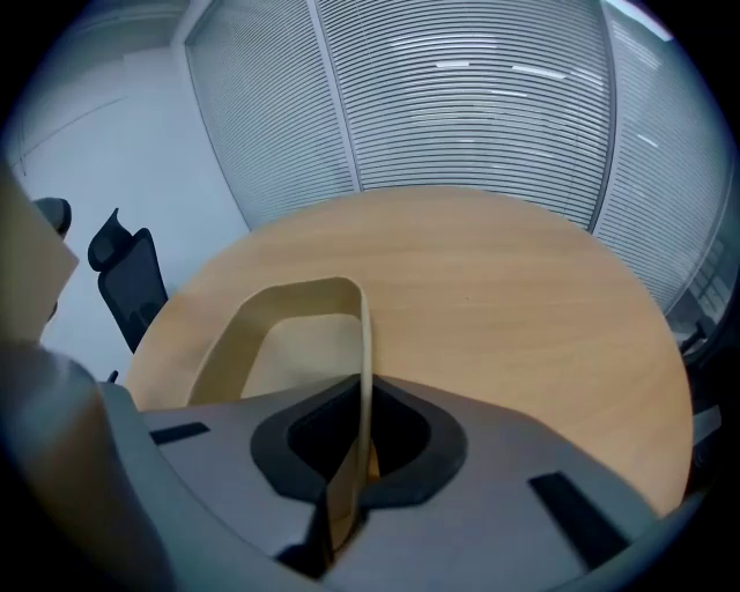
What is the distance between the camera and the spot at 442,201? 39.7cm
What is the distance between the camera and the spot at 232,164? 86.6cm
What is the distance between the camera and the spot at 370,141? 59.1cm
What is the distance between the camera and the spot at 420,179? 64.1cm
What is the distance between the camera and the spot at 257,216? 115.2cm
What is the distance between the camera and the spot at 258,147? 73.8cm
